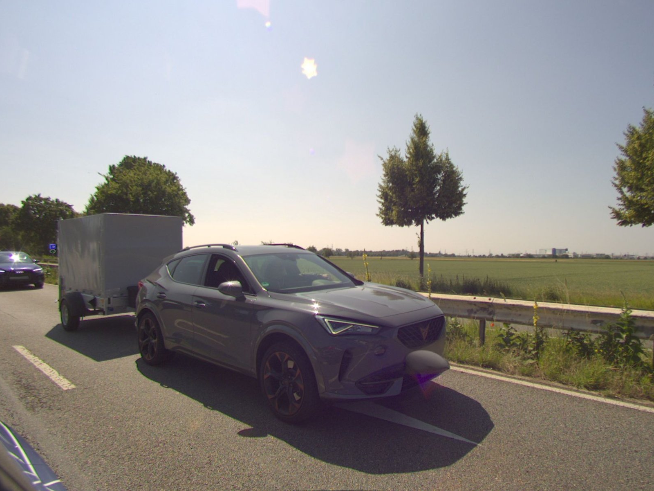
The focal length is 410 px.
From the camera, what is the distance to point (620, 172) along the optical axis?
55.9 feet

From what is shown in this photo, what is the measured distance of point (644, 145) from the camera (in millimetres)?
15051

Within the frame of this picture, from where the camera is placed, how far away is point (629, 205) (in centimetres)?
1525

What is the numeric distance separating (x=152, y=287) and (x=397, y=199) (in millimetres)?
18996

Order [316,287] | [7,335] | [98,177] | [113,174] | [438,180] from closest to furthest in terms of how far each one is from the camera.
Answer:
[316,287]
[7,335]
[438,180]
[98,177]
[113,174]

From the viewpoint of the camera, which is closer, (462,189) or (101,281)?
(101,281)

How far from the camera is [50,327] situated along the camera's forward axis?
26.9ft

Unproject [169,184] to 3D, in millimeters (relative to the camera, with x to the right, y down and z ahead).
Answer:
(-17658, -6684, 46653)

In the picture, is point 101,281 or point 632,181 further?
point 632,181

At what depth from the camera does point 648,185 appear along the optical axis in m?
14.9

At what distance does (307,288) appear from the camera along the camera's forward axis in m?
4.26

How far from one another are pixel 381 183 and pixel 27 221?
75.7 meters

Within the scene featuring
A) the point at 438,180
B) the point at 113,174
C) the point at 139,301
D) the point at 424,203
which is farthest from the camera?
the point at 113,174

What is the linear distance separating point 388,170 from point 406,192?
1625mm

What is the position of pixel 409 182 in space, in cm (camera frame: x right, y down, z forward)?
(473, -347, 2302)

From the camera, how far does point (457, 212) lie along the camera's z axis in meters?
23.5

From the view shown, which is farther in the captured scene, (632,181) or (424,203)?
(424,203)

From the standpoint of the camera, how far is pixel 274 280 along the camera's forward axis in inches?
233

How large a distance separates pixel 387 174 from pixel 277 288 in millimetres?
20095

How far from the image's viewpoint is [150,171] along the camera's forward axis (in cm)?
4855

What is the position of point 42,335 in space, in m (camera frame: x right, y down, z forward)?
(-5.06, 1.55, 7.49)

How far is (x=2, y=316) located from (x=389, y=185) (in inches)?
714

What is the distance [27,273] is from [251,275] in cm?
1491
